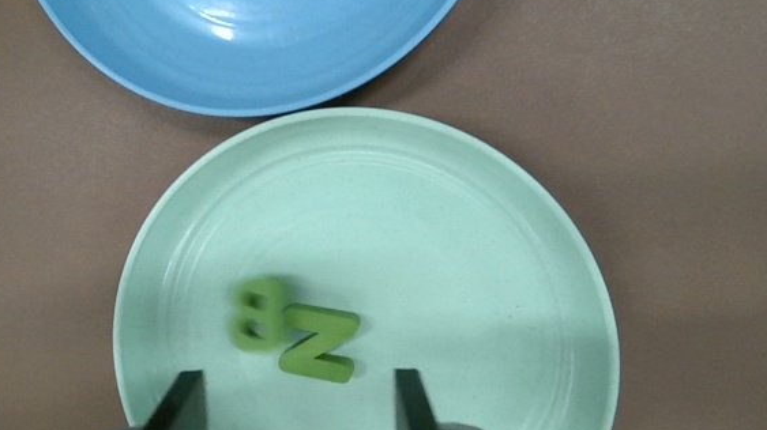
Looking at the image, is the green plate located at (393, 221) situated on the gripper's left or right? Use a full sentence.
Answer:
The green plate located at (393, 221) is positioned to the gripper's right.
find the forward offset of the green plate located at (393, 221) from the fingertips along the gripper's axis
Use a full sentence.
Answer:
The forward offset of the green plate located at (393, 221) from the gripper's fingertips along the gripper's axis is 6.0 centimeters.
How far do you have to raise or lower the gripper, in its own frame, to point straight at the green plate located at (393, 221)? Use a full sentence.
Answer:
For the arm to point straight at the green plate located at (393, 221), its up/down shift in the end effector's frame is 4.4 centimeters up.
